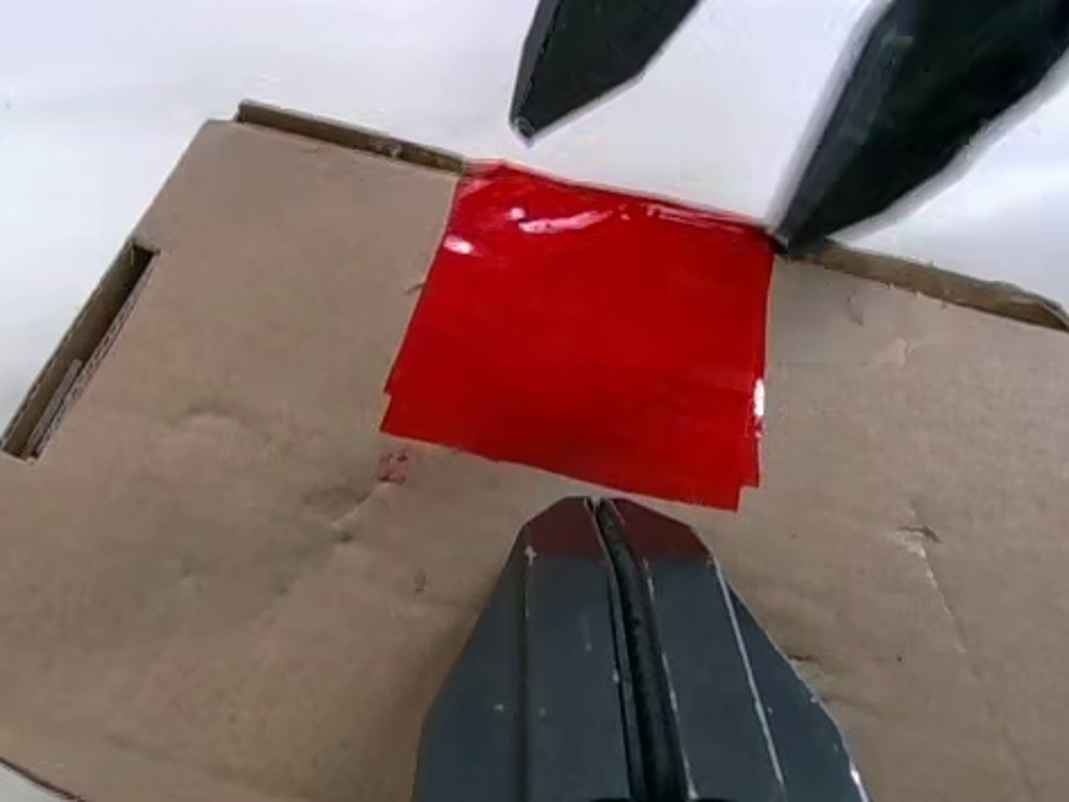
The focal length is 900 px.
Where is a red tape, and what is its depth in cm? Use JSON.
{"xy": [587, 334], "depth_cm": 11.6}
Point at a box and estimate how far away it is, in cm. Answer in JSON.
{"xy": [195, 601], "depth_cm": 9.1}
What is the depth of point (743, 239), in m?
0.127
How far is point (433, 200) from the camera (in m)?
0.124
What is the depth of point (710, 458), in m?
0.108
